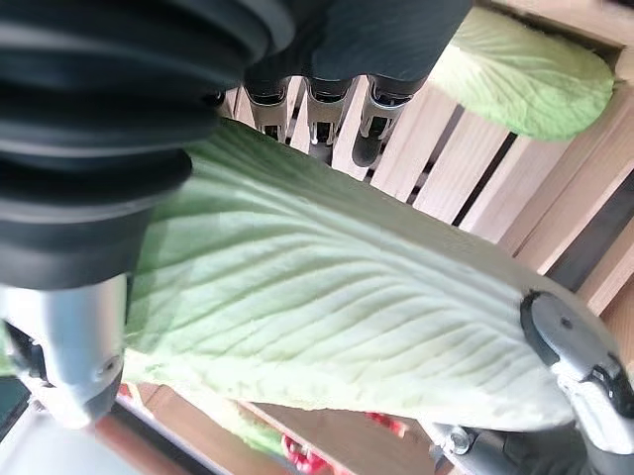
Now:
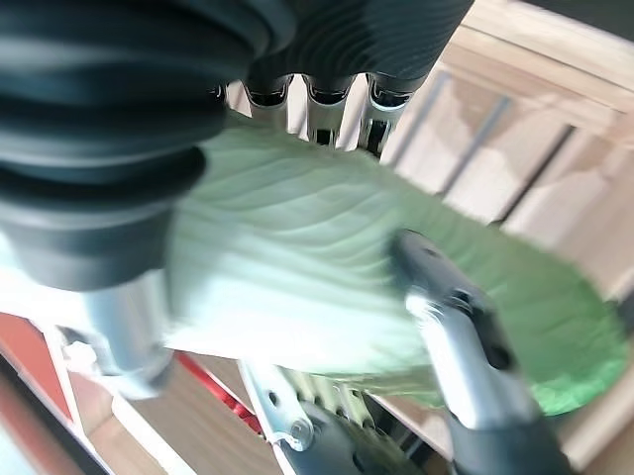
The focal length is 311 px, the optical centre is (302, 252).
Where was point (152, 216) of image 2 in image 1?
on the gripper
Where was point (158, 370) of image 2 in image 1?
on the gripper
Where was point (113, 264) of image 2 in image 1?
on the gripper
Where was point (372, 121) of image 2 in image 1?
on the gripper
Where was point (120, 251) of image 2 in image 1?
on the gripper
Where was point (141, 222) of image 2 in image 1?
on the gripper
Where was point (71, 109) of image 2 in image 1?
on the gripper
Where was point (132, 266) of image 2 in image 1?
on the gripper
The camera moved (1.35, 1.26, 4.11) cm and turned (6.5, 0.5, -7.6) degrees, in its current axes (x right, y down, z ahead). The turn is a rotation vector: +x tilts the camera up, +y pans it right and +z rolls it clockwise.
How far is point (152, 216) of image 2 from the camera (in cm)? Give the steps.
Match in image 1: it moves with the camera, so can't triangulate
Estimated depth ≈ 6.2 cm
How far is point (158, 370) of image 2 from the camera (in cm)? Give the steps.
Match in image 1: it moves with the camera, so can't triangulate
Estimated depth ≈ 8.5 cm
